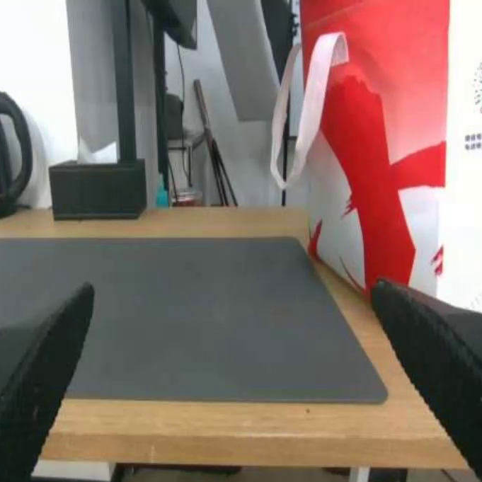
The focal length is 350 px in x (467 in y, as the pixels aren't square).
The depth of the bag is 0.315 m.
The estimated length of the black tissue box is 0.217 m.
